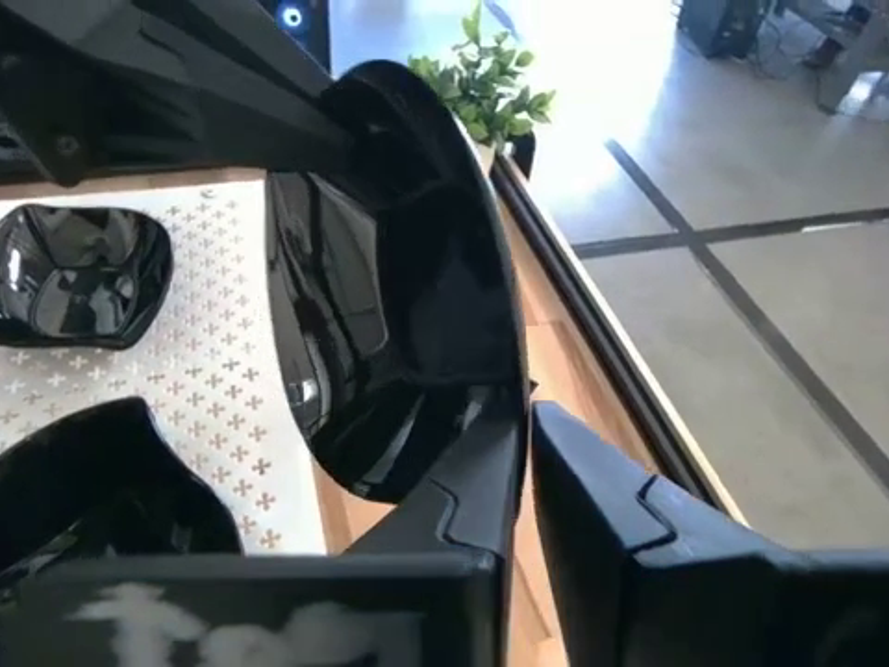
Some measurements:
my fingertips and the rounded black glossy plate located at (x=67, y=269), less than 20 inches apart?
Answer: Yes
